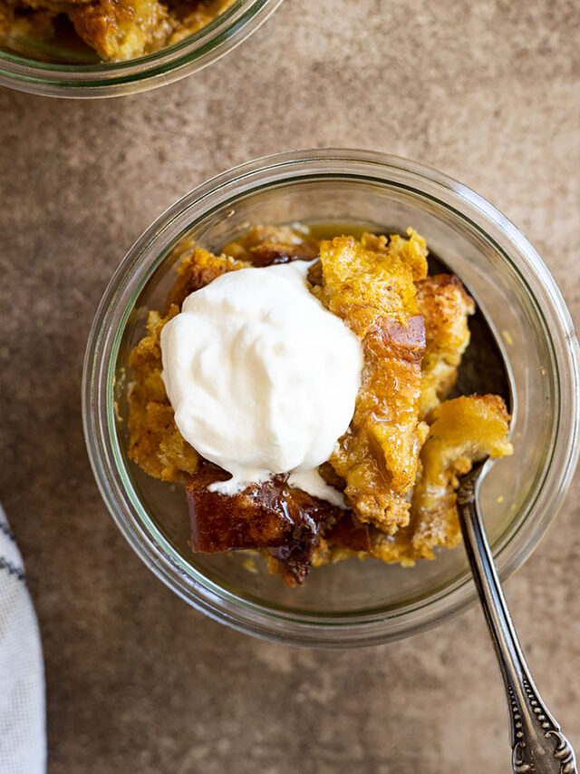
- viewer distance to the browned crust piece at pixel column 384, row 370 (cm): 22.2
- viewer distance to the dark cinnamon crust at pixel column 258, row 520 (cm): 22.4
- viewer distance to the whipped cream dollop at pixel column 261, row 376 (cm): 21.8
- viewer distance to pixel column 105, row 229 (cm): 27.2
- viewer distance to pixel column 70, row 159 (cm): 27.1
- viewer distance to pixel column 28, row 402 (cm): 27.6
